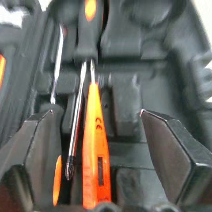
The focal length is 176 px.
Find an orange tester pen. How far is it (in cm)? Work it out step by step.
Pixel: (94, 150)
Opposite edges: (83, 137), (106, 136)
Apparent size = sqrt((106 - 83)^2 + (137 - 136)^2) = 23 px
Physical size ≈ 1.5 cm
Depth = focal length * physical size / apparent size = 176 * 1.5 / 23 = 11.5 cm
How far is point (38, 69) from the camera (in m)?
0.152
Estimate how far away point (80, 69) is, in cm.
15.4
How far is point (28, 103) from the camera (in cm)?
13.8
